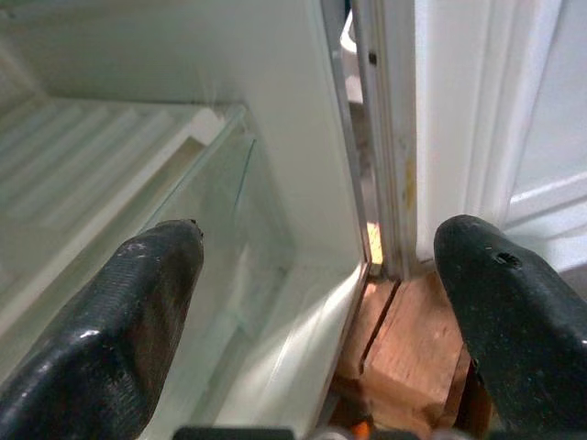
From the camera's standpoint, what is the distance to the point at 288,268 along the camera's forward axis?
44.9 cm

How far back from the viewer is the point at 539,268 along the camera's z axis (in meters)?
0.070

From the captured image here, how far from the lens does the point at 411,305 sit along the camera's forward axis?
43.8 cm

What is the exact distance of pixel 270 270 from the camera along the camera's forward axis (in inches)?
16.90

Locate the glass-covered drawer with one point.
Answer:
(230, 211)

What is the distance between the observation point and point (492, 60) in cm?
22.4

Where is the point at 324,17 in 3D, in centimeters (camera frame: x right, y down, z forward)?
(1.8, -13.2, 24.2)

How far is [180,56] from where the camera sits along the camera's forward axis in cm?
29.5

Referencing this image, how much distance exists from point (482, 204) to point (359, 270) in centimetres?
16.5

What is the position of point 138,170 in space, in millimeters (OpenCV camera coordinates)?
(-100, -32, 236)

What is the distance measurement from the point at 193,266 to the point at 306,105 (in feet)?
0.765

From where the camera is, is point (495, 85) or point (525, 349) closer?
point (525, 349)

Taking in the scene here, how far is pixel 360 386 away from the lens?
1.494ft

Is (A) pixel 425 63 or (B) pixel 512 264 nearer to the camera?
(B) pixel 512 264

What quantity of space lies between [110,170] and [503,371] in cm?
24.3

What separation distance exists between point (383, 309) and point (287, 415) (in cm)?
17.0

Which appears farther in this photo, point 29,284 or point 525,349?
point 29,284

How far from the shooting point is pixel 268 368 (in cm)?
37.4
